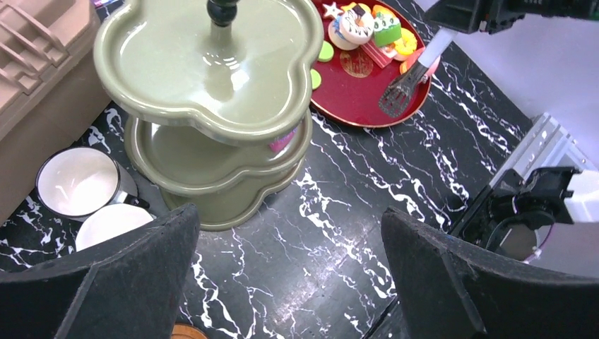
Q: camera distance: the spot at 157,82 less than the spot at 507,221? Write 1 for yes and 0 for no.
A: 1
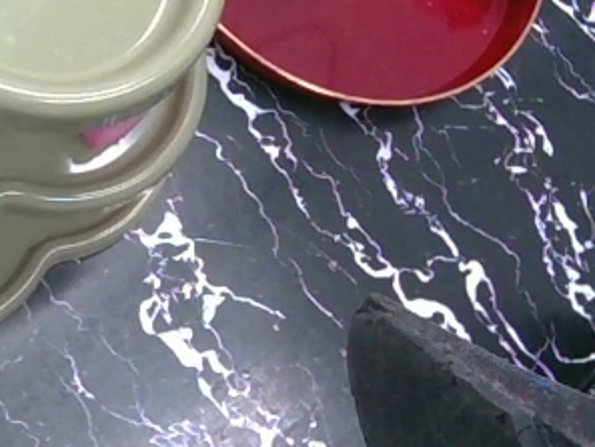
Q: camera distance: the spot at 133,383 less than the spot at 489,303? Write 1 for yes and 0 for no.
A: 1
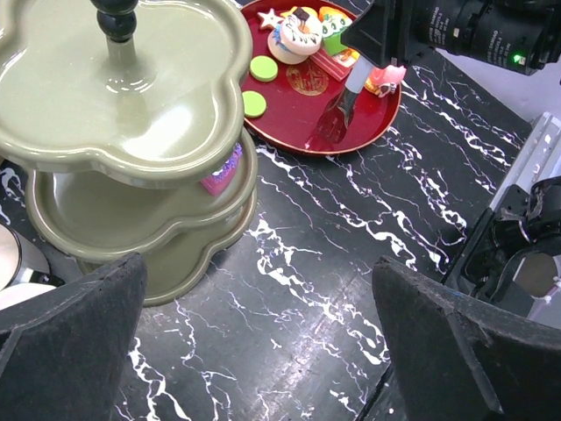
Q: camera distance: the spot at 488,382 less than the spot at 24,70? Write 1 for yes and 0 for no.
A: 1
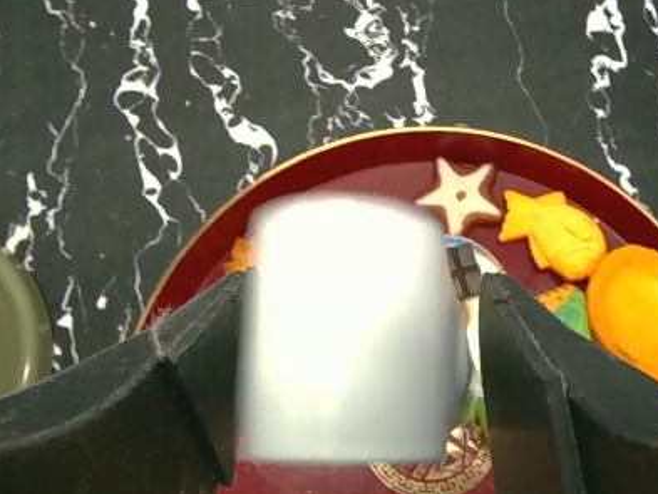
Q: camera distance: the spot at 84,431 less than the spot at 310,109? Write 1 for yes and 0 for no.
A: 1
